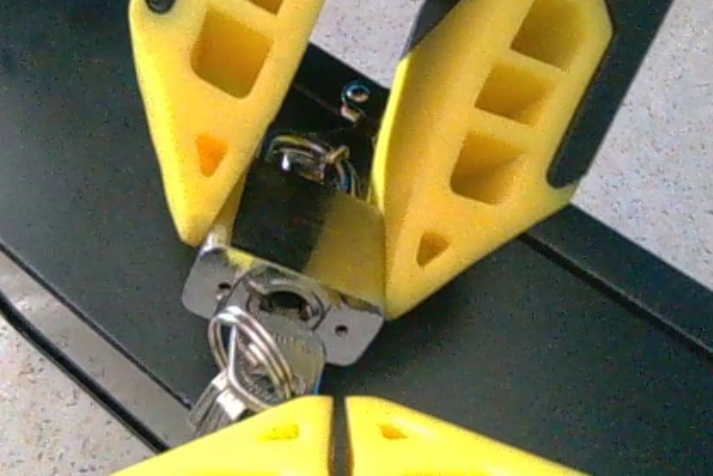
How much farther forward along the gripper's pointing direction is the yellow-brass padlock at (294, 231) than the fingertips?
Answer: That'd be 0.024 m.
